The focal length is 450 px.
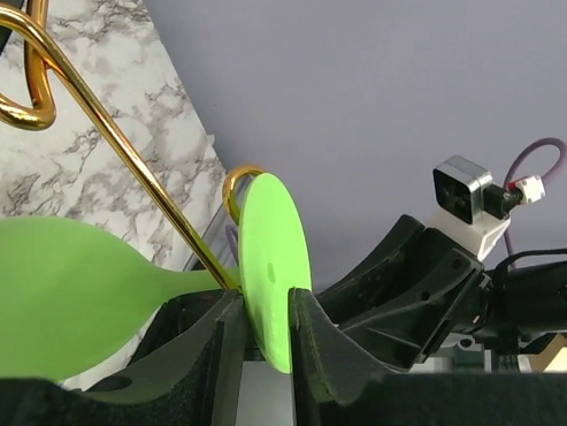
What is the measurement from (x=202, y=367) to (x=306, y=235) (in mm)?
744

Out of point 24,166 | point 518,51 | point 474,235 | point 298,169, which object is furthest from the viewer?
point 298,169

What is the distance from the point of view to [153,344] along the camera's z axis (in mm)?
512

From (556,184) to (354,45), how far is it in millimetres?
357

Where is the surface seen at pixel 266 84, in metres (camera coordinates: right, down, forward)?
(-0.025, -0.185, 0.665)

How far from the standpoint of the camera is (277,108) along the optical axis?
2.242ft

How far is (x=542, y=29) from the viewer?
1.767ft

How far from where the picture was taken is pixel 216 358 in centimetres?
9.0

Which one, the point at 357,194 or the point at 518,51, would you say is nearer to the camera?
the point at 518,51

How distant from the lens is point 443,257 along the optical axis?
13.37 inches

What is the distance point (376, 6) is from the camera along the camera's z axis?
1.864 ft

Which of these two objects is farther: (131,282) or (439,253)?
(439,253)

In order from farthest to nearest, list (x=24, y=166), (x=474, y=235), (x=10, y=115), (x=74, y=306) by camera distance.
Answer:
(x=24, y=166)
(x=474, y=235)
(x=74, y=306)
(x=10, y=115)

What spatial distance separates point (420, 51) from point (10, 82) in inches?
18.30

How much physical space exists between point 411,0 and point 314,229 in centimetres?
39.7

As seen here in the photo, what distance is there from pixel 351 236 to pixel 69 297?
66.9 centimetres

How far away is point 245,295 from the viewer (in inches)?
5.58

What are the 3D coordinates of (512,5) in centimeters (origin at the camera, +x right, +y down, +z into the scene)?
(26.6, -24.1, 53.2)

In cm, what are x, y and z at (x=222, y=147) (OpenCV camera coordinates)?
(-10.0, -10.5, 74.8)

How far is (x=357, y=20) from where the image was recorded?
22.94 inches

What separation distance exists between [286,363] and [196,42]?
586 mm

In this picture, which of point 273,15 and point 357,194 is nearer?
point 273,15

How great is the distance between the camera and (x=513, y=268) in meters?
0.402
